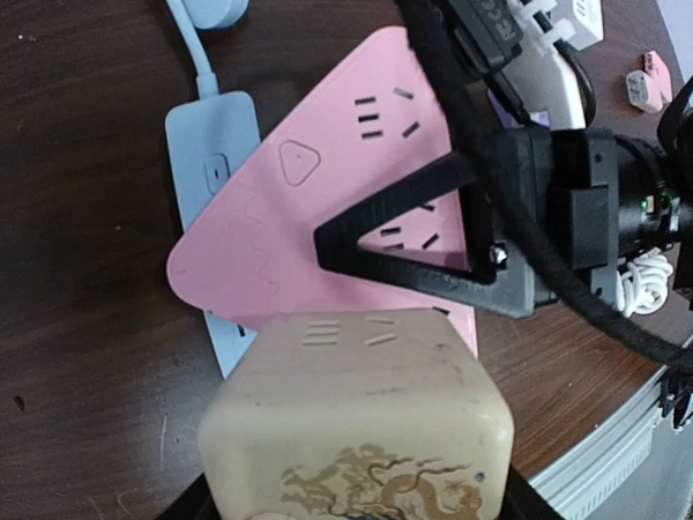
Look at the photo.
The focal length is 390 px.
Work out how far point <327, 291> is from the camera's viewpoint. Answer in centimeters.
15
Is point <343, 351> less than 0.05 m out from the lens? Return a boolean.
False
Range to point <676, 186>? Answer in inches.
5
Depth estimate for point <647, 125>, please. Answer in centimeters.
36
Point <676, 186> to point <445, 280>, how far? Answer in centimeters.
12
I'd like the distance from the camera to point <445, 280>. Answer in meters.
0.14
